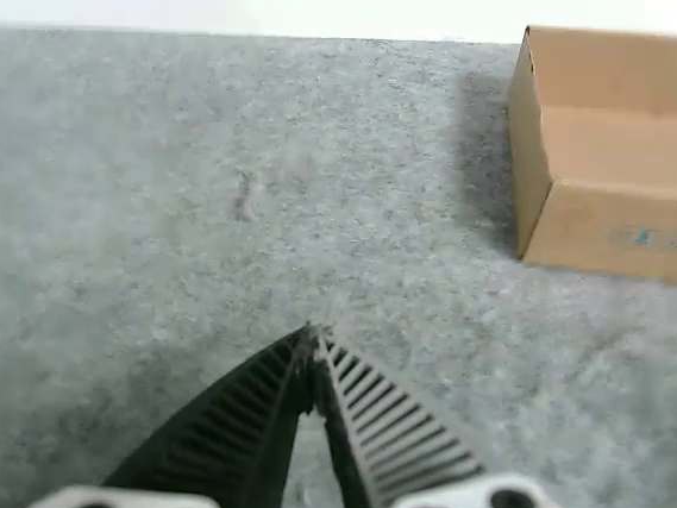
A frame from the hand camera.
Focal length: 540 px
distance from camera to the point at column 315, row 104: 14.2in
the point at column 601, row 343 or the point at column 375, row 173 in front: the point at column 601, row 343
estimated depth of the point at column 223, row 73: 15.3in
